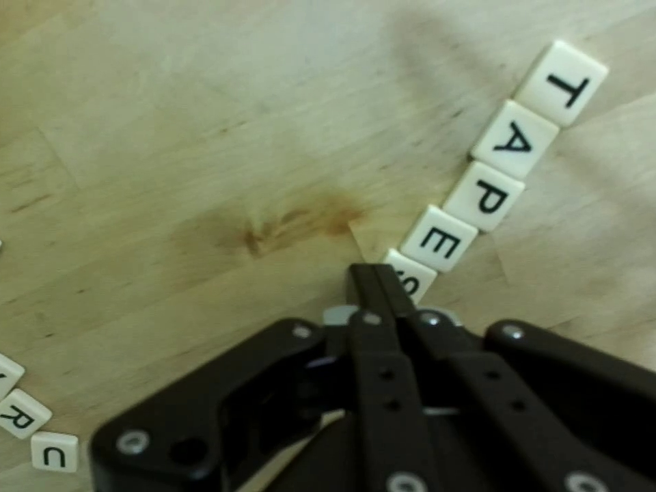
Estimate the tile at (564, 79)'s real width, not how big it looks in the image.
20 mm
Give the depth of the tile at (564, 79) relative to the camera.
143 mm
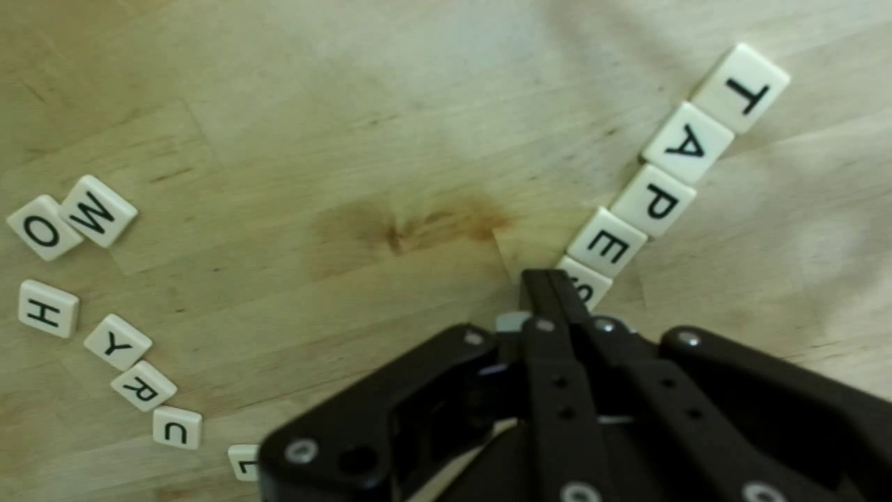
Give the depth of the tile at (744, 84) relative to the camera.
141 mm
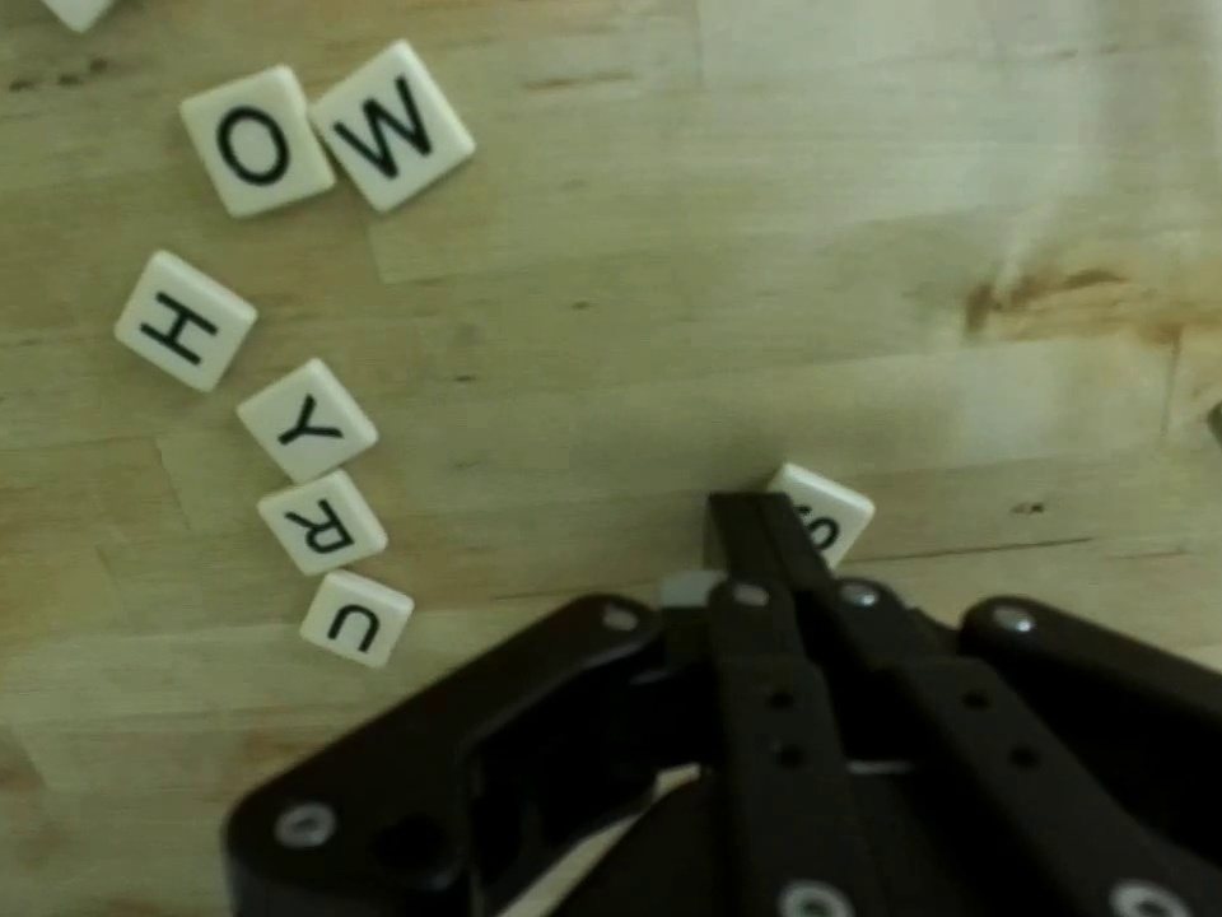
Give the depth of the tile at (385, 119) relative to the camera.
140 mm
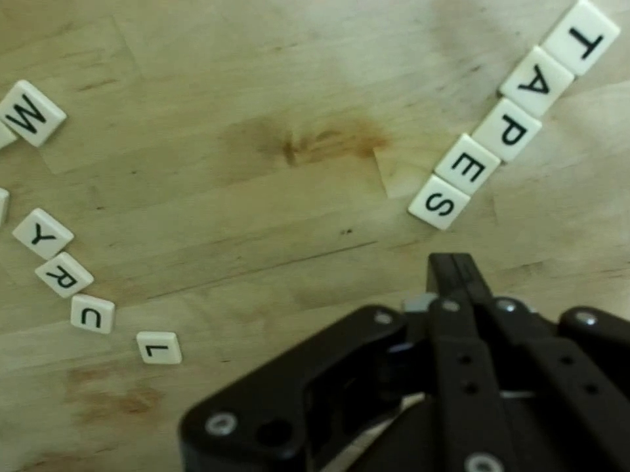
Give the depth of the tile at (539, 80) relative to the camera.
170 mm
